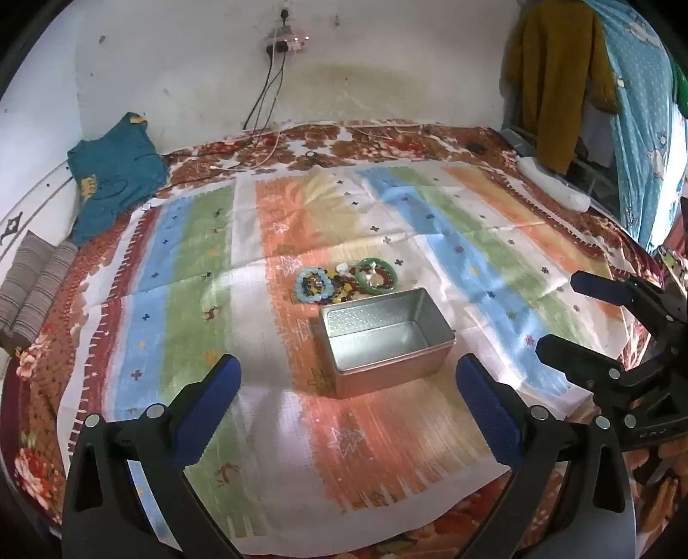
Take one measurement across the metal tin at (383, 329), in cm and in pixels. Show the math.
True size ≈ 11.1 cm
Edges: (375, 296), (398, 384)
Size in the image = √((398 − 375)² + (384 − 296)²) = 91 px
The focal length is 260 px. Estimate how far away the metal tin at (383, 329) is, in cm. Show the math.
Depth = focal length × true size / size in the image = 260 × 11.1 / 91 = 31.7 cm
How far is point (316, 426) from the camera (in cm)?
26.0
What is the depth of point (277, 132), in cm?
92.6
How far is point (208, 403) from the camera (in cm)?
7.9
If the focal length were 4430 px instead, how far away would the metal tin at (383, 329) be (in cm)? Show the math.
Depth = focal length × true size / size in the image = 4430 × 11.1 / 91 = 540.4 cm
